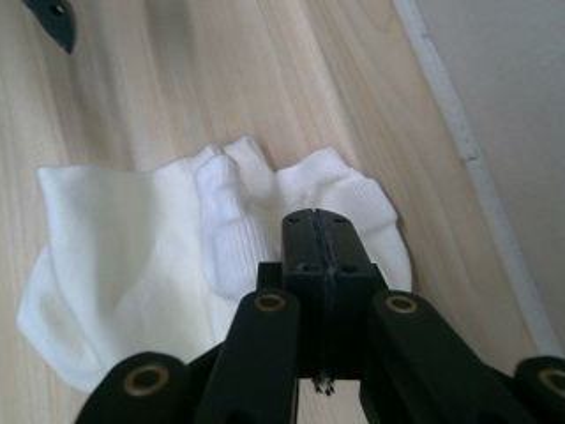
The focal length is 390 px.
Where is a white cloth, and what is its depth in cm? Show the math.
Location: (165, 234)
Opposite edges: (25, 292), (376, 185)
Span in pixels = √((376 − 25)² + (292 − 185)²) = 367 px
True span ≈ 15.3 cm
Depth = focal length × true span / span in pixels = 390 × 15.3 / 367 = 16.3 cm
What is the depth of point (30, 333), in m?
0.158
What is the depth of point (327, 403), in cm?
13.7
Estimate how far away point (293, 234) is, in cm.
9.0
